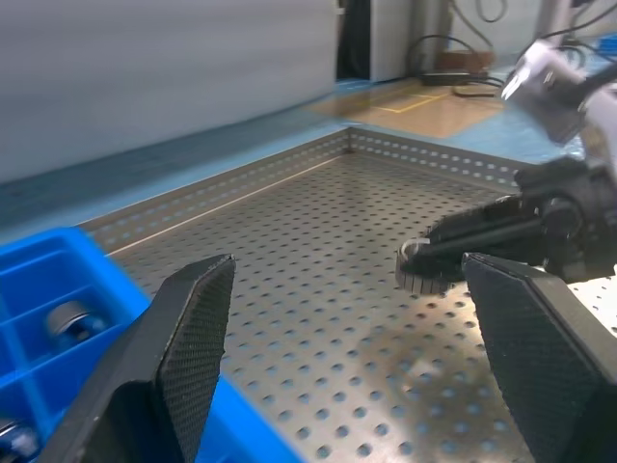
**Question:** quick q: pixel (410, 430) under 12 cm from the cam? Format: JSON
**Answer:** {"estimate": false}

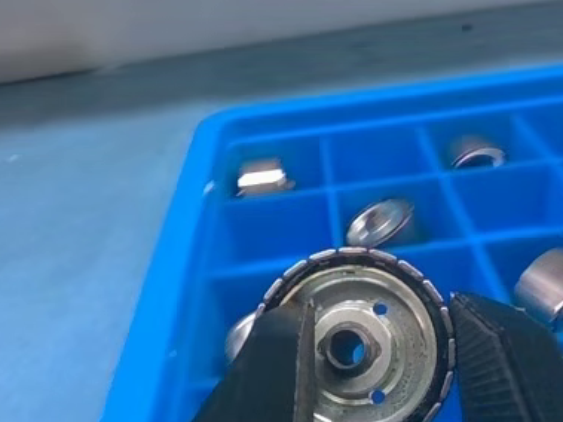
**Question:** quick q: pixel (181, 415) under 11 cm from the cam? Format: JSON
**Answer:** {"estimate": false}

